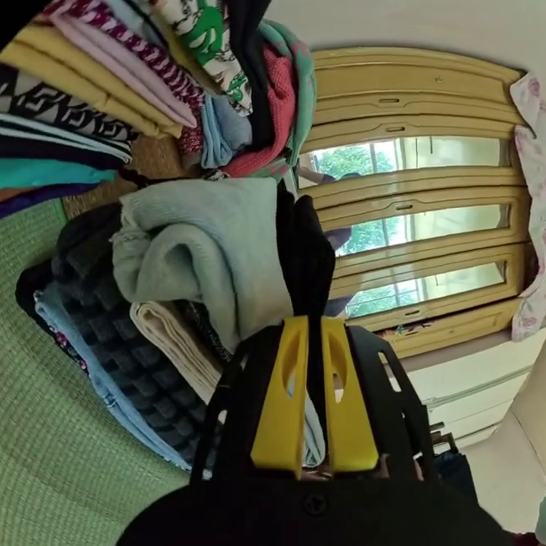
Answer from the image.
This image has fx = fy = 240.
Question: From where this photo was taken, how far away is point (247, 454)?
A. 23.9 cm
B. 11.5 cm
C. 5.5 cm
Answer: C.

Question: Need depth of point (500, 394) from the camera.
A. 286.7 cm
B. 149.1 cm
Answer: B.

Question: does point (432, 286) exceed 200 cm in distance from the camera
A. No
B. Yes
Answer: A.

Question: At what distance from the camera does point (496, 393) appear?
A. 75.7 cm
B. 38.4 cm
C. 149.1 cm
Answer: C.

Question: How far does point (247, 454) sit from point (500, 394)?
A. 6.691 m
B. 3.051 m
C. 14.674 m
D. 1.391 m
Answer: B.

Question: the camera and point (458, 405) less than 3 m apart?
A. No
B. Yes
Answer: B.

